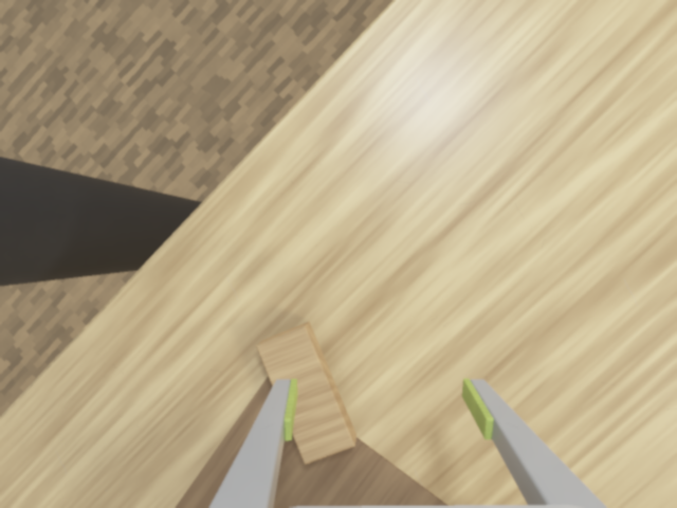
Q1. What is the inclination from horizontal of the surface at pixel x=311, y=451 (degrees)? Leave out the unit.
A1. 0

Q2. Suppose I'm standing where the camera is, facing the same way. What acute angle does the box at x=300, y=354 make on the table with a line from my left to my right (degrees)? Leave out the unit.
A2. 67

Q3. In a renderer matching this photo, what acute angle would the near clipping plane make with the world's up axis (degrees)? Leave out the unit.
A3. 84

